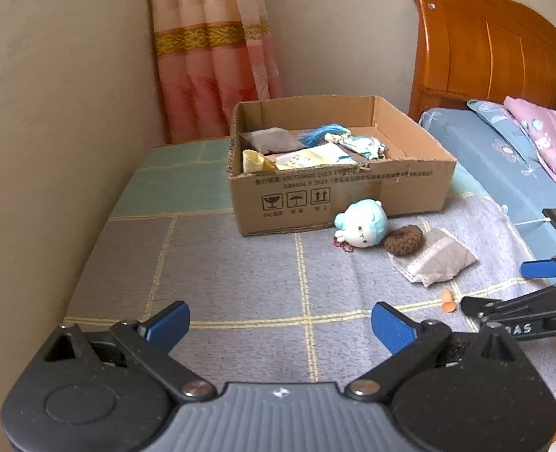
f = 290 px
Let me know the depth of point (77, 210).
Around 11.8 inches.
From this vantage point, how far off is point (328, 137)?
16.8 inches, roughly.
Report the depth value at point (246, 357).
Its depth is about 8.2 inches.
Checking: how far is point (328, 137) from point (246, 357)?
Best guess: 13.5 inches.
